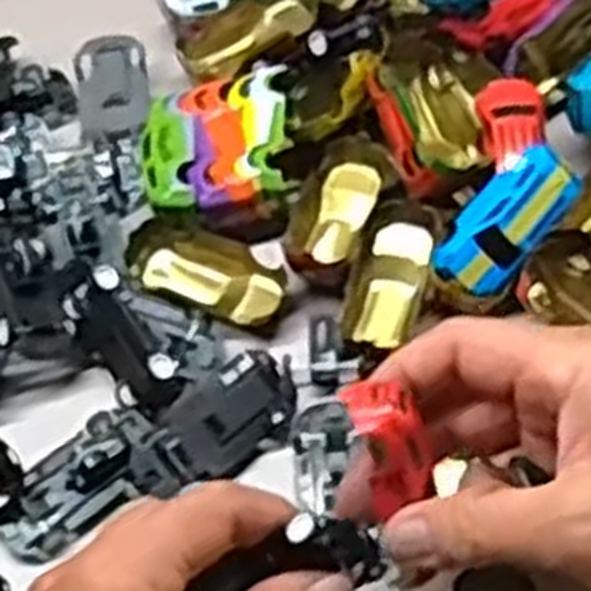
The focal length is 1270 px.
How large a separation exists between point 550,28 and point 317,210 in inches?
5.33

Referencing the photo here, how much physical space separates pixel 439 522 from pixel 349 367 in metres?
0.13

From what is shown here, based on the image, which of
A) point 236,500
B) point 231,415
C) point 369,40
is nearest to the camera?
point 236,500

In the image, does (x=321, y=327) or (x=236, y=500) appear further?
(x=321, y=327)

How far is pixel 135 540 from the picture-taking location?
340mm

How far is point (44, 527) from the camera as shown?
1.479ft

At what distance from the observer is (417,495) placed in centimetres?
36.8

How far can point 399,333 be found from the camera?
0.49m

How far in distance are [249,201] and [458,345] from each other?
0.16 meters

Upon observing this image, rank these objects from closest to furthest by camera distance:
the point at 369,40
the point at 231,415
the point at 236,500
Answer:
the point at 236,500 < the point at 231,415 < the point at 369,40

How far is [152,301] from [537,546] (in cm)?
21.0

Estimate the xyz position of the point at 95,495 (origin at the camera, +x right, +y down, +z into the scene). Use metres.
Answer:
(-0.073, 0.073, 0.457)

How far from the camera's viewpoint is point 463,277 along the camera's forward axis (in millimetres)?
479

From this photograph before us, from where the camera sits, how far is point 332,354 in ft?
1.56

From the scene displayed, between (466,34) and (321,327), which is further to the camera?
(466,34)

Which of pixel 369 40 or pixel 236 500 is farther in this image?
pixel 369 40

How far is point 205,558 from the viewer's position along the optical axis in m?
0.35

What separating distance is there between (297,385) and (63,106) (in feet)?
0.58

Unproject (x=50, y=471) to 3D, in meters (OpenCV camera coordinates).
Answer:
(-0.089, 0.064, 0.458)

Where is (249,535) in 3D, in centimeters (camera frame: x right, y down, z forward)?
(-1.3, 6.9, 36.4)

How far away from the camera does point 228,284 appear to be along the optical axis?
50.5 centimetres

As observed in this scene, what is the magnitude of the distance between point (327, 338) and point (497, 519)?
0.484ft

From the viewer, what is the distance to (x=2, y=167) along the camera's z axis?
1.678 ft
